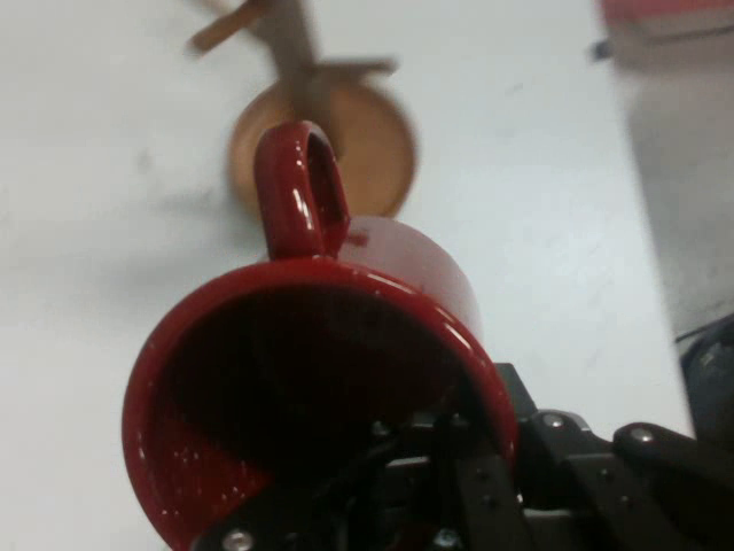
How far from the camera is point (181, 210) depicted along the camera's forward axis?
1.829 ft

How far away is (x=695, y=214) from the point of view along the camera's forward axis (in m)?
1.163

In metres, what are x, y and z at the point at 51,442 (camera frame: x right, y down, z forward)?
(-0.228, 0.121, 0.504)

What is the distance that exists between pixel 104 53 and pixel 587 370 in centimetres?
48.0

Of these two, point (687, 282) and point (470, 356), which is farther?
point (687, 282)

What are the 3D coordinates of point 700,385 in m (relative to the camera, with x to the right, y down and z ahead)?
(0.440, 0.146, 0.927)

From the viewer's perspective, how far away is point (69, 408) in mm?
511

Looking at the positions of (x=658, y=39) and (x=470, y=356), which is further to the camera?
(x=658, y=39)

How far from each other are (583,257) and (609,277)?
0.078ft

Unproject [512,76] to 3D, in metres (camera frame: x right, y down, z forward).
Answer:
(0.120, -0.164, 0.578)

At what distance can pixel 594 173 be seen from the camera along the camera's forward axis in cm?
54.5

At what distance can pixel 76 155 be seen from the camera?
580 mm

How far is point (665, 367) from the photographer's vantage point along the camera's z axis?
0.496 metres

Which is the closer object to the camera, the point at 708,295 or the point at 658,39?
the point at 708,295

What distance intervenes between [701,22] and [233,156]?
42.86 inches

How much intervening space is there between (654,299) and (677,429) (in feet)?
0.308

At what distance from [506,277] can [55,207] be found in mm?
364

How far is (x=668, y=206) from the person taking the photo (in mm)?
1171

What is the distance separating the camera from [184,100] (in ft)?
1.939

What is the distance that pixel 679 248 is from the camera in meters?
1.145

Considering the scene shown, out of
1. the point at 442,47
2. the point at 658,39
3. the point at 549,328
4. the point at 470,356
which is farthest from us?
the point at 658,39

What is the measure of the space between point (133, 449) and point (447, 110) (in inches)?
18.45

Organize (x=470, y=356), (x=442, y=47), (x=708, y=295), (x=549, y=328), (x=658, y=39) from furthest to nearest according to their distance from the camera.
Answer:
(x=658, y=39), (x=708, y=295), (x=442, y=47), (x=549, y=328), (x=470, y=356)
